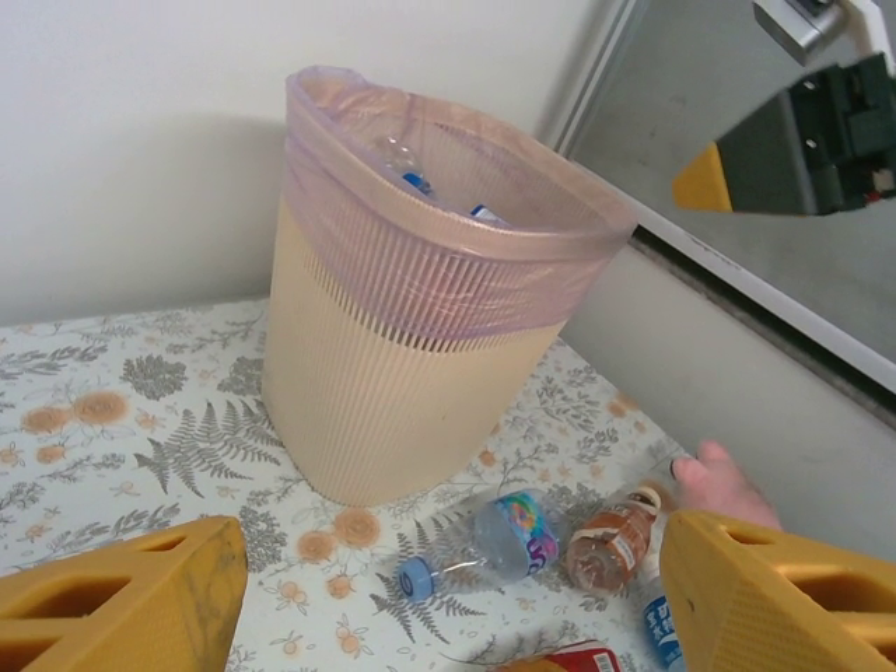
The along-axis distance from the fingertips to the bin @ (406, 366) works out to 273 millimetres.
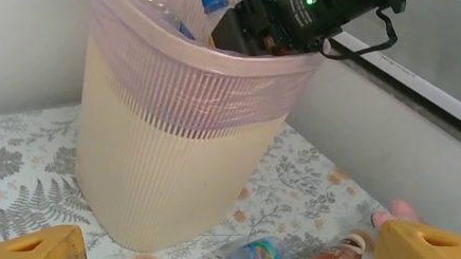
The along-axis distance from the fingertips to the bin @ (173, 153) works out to 296 millimetres.
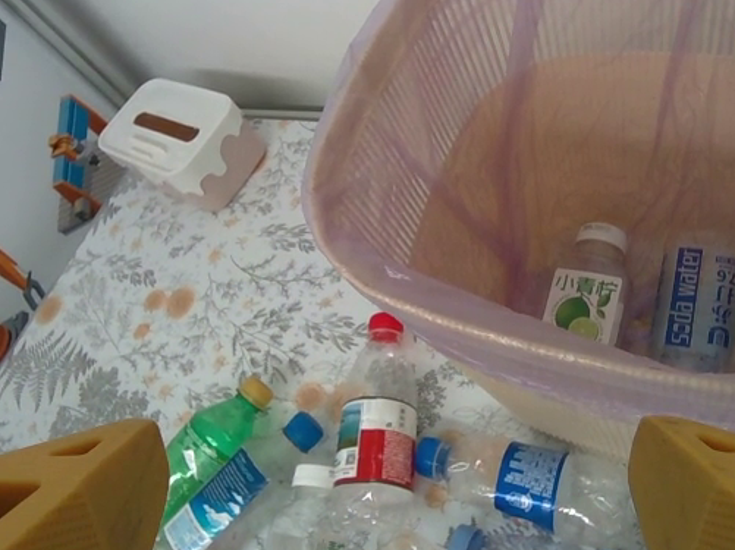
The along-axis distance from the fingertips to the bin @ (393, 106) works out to 240 millimetres.
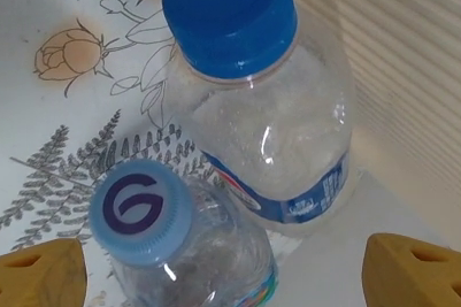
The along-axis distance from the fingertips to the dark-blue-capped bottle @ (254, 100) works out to 45 millimetres.
